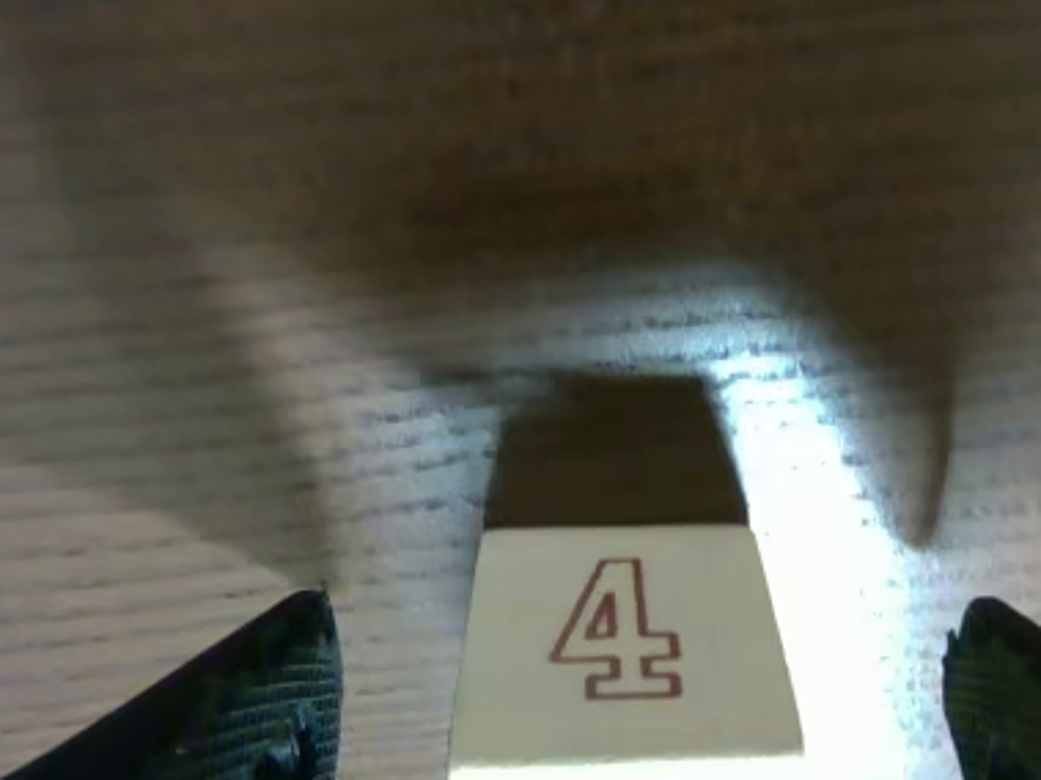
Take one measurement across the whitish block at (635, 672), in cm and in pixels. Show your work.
Real span ≈ 2.9 cm
Opposite edges: (462, 672), (786, 672)
Apparent span = 786 - 462 = 324 px
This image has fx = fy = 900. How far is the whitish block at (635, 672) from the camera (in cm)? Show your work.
Distance = focal length * real span / apparent span = 900 * 2.9 / 324 = 8.1 cm
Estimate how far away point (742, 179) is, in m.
0.082
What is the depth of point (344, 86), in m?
0.076
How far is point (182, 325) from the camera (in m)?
0.085
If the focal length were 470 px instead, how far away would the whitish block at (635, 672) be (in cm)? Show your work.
Distance = focal length * real span / apparent span = 470 * 2.9 / 324 = 4.2 cm
